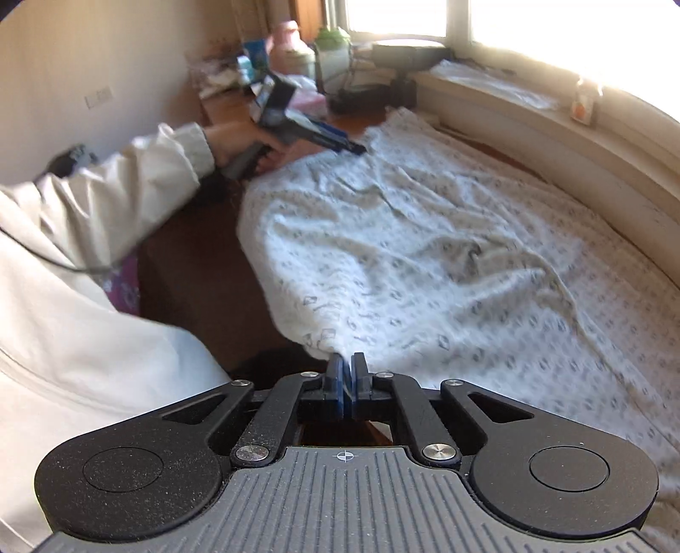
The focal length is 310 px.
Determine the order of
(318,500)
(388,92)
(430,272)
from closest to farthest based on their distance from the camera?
(318,500) → (430,272) → (388,92)

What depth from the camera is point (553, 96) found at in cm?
41.5

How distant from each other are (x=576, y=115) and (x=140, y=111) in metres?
2.08

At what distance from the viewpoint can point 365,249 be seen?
325mm

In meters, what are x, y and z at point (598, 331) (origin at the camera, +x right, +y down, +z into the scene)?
(0.264, 0.044, 0.252)

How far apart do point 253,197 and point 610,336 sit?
49.1 centimetres

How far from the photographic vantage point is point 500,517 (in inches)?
1.53

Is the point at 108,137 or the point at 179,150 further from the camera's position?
the point at 108,137

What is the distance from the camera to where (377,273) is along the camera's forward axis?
1.013ft

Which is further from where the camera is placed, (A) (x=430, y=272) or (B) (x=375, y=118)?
(B) (x=375, y=118)

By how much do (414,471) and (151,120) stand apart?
214.6cm

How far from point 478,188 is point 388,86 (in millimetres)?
458

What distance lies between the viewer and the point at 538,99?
1.311 ft

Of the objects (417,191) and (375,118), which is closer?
(417,191)

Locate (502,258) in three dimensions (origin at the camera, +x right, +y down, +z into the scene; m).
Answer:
(0.164, -0.032, 0.302)

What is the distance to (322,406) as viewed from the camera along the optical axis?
90mm

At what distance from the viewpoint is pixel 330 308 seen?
27.1 centimetres

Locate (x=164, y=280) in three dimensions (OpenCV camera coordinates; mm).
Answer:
(-906, -43, 1417)

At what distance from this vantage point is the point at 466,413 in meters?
0.07

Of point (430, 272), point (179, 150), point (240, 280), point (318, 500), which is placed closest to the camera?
point (318, 500)

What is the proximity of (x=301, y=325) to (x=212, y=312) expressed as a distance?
3.728 feet

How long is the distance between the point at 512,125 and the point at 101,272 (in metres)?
0.70

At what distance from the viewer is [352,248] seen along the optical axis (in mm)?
330
